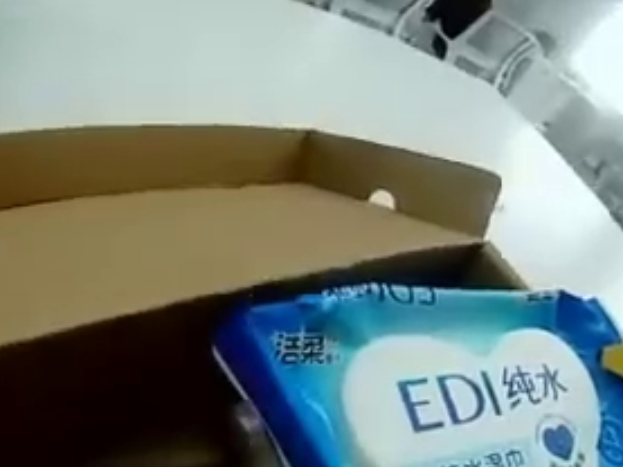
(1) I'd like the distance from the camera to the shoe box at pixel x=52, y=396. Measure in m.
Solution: 0.123 meters
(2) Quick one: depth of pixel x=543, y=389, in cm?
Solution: 15.2 centimeters
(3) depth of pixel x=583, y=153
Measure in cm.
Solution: 376.9 centimeters
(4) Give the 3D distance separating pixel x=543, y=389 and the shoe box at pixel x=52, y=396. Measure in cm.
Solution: 16.8 centimeters
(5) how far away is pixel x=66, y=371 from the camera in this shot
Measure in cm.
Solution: 12.0 centimeters
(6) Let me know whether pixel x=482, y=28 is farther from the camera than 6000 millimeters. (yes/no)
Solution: no
